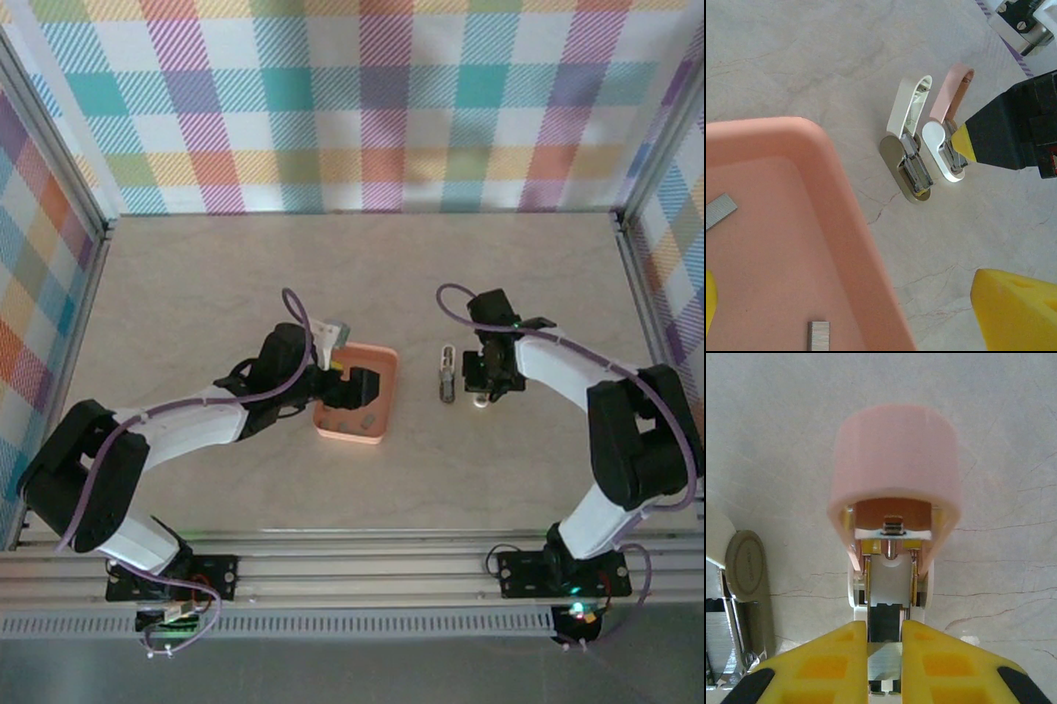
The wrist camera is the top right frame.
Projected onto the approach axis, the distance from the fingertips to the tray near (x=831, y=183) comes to 96 millimeters.
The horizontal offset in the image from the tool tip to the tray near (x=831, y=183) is 7 millimeters to the left.
